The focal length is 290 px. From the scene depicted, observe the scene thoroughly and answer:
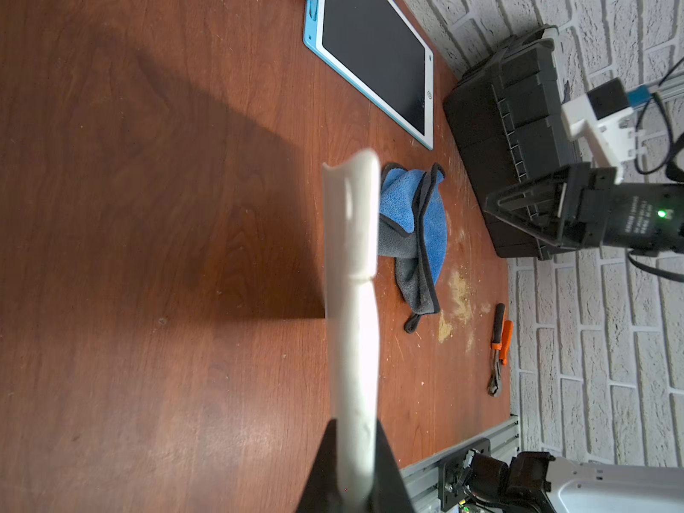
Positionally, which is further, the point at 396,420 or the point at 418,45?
the point at 418,45

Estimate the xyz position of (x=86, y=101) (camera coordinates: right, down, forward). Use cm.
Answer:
(-16.9, -9.6, 20.2)

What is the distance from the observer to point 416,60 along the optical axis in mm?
493

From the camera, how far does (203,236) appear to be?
0.243 meters

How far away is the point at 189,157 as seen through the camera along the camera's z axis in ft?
0.792

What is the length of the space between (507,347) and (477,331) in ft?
0.443

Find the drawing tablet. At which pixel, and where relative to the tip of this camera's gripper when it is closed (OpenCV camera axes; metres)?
(377, 60), offset (0.047, -0.315, 0.324)

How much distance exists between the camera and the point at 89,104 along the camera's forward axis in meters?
0.203

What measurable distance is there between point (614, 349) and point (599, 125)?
56.5 centimetres

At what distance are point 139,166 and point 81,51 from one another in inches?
2.84

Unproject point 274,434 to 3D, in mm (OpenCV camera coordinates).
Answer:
(-63, 157, 270)

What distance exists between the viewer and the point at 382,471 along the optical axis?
6.9 cm

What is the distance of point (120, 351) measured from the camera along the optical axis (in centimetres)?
20.2

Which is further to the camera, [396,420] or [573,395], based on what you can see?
[573,395]

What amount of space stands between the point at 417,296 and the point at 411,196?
5.58 inches

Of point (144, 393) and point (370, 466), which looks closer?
point (370, 466)

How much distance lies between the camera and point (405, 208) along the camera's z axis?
41.2cm

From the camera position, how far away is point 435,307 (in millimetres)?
421
